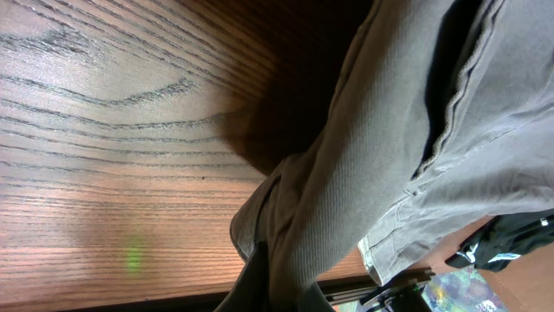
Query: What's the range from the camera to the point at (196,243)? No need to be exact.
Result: Roughly 0.20 metres.
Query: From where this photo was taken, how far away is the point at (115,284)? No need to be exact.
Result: Roughly 0.20 metres.
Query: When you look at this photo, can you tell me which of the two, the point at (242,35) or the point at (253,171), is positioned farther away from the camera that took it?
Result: The point at (253,171).
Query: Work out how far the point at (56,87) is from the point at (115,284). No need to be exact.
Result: Roughly 0.16 metres.
